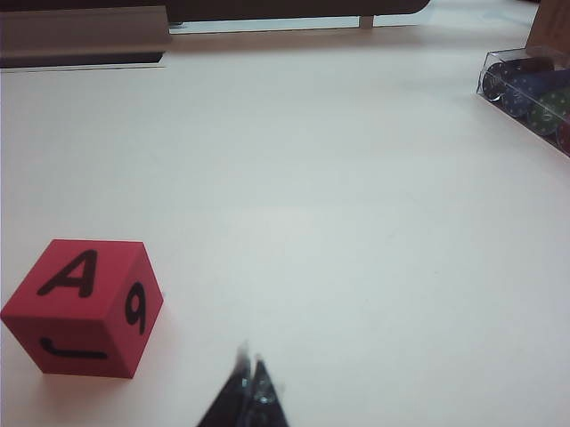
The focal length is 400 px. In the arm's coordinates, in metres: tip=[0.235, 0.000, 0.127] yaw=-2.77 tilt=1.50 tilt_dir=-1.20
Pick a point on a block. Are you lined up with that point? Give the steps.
Block: pixel (82, 313)
Spot straight below the gripper: below the picture
Offset right in the picture ≈ -0.090 m
Offset up in the picture ≈ 0.067 m
Picture right, in the arm's axes = (cos(yaw), sin(yaw)) = (cos(-2.77), sin(-2.77)) = (-0.932, -0.363)
Picture up, in the arm's axes = (-sin(yaw), cos(yaw)) = (0.363, -0.932)
Move = offset right × picture right + offset up × picture up = -0.090 × (-0.932, -0.363) + 0.067 × (0.363, -0.932) = (0.108, -0.030) m
New position = tip + move = (0.235, 0.000) + (0.108, -0.030) = (0.343, -0.030) m
Distance to move = √(0.108² + (-0.030)²) = 0.112 m
Lined up (within 0.02 m)? 0.112 ≥ 0.02, so no
